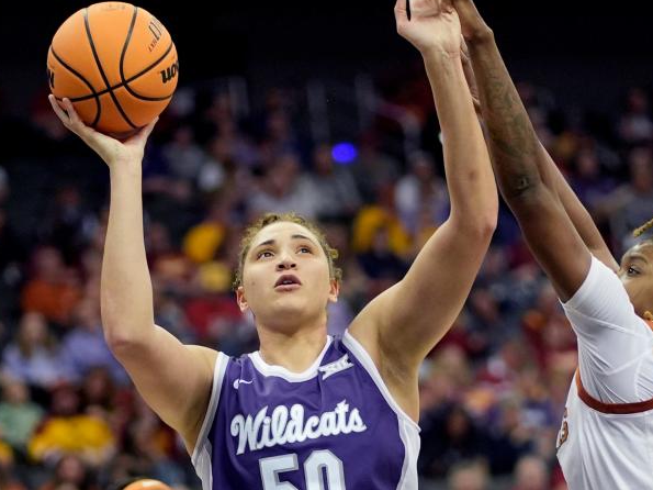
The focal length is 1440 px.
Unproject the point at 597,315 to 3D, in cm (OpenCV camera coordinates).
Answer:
(67, 17, 352)

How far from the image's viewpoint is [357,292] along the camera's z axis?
1235 centimetres

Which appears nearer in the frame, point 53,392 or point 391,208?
point 53,392

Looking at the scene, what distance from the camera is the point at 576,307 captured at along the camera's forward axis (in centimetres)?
352

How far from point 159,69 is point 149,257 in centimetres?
873

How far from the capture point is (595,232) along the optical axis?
4300mm

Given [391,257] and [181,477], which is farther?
[391,257]

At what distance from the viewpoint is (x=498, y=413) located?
36.8ft

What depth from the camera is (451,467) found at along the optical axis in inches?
415

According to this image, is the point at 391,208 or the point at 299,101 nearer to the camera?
the point at 391,208

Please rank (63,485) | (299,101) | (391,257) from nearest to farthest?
(63,485)
(391,257)
(299,101)

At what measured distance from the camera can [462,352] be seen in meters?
12.2

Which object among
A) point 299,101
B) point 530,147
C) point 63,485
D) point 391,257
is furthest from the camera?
point 299,101

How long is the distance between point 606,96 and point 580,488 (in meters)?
15.4

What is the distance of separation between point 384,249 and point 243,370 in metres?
9.52

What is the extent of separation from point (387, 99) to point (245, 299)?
42.4 feet

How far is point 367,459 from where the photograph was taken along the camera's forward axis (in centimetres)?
346

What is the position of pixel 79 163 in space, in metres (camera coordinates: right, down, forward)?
(-2.47, -0.82, 14.57)

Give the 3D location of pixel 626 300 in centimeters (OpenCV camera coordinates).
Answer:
(75, 14, 356)

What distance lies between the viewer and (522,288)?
43.7 feet

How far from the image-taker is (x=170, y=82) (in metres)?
3.98

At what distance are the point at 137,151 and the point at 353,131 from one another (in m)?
13.2

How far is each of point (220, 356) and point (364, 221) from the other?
999cm
